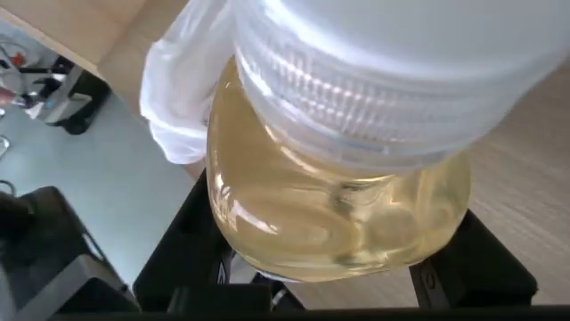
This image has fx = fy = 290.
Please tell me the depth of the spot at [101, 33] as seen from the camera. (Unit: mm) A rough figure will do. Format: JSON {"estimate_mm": 681}
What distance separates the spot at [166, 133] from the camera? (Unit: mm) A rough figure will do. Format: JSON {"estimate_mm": 384}
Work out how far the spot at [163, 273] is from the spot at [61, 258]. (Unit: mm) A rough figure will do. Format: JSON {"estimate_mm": 710}
